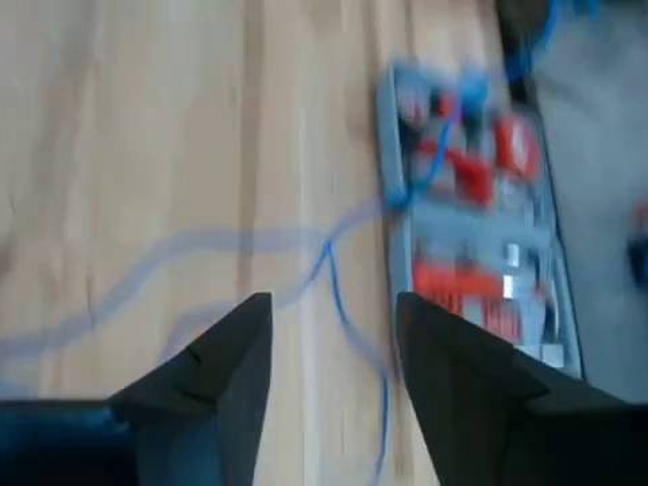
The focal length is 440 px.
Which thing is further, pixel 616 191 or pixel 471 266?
pixel 616 191

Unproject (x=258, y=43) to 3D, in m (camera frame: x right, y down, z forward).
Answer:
(-0.048, -0.145, 0.310)

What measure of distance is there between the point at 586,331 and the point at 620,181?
110.4 cm

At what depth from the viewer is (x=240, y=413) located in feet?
0.229

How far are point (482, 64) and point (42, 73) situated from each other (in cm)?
42.3

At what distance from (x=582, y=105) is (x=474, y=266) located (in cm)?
278.9

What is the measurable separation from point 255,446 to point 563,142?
8.860 ft

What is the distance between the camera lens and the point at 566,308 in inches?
16.14

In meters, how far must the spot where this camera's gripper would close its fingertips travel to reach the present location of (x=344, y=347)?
0.188

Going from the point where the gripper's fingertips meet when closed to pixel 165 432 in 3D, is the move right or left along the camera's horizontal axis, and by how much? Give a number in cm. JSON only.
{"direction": "left", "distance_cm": 1.8}

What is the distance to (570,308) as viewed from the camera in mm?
413

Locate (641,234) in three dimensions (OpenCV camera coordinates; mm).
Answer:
(1866, -52, 2653)

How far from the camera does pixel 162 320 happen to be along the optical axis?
22.8 cm

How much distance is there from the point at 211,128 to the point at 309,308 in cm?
13.1

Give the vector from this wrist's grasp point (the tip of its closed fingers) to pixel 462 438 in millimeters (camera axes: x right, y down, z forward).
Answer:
(20, 15, -35)

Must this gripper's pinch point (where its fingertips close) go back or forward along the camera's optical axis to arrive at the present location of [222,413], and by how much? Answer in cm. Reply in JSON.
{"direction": "back", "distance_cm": 5.2}

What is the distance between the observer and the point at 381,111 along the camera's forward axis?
13.75 inches

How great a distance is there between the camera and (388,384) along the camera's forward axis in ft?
0.995

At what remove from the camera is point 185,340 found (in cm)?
23.2

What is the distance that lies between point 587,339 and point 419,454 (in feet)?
6.950

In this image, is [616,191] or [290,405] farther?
[616,191]

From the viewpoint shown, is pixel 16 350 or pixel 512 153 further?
pixel 512 153

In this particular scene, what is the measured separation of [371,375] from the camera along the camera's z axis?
0.976ft

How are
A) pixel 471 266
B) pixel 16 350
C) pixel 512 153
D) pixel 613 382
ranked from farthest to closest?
pixel 613 382 > pixel 512 153 > pixel 471 266 > pixel 16 350

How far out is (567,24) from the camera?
110.72 inches

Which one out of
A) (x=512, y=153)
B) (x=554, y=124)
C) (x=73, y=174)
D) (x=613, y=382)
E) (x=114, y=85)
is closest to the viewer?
(x=73, y=174)

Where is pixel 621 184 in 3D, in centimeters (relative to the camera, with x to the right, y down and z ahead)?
(175.6, -34.8, 265.8)
